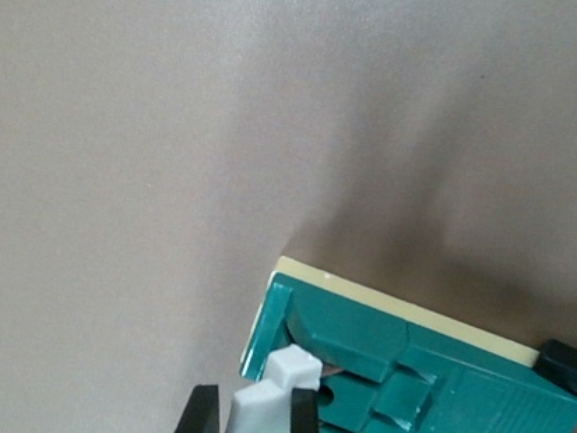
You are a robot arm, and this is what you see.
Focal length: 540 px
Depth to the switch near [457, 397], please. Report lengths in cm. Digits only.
18.5
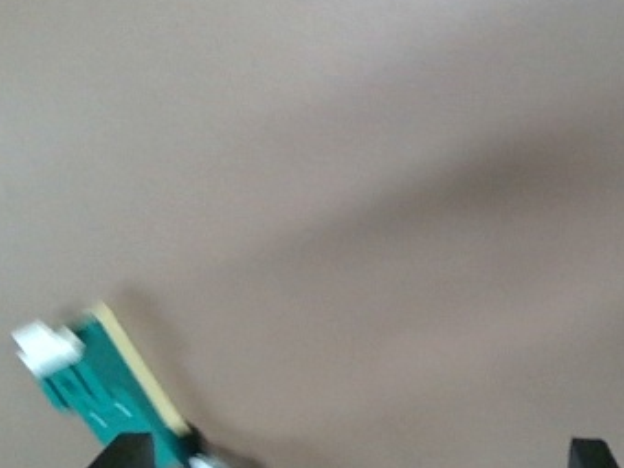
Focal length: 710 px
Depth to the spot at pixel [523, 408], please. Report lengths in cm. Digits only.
47.0
